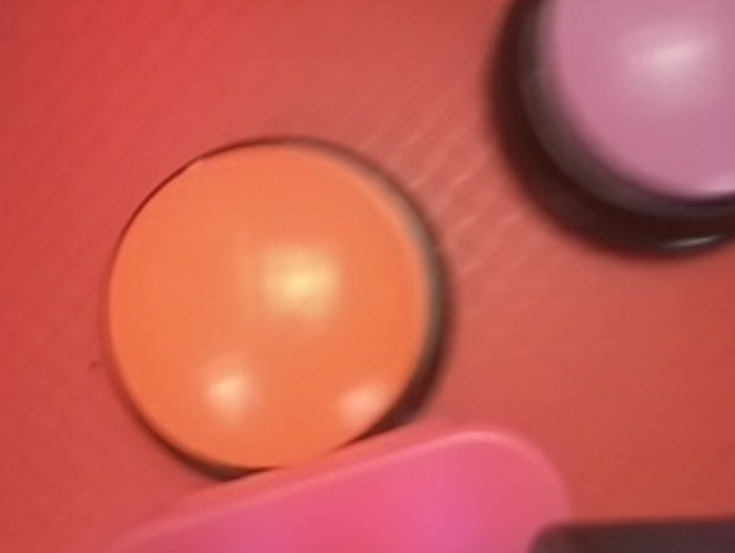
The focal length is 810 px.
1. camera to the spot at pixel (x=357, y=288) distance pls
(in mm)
Roughly 177 millimeters.
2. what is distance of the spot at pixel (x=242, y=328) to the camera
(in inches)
The spot at pixel (x=242, y=328) sits about 7.0 inches away.
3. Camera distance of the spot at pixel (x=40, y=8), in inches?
Around 8.8 inches.
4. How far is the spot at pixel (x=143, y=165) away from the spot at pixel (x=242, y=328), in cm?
Just about 6.7 centimeters.
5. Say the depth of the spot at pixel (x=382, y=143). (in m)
The camera is 0.219 meters from the spot at pixel (x=382, y=143).
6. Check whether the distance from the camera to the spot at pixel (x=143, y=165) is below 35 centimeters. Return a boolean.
true
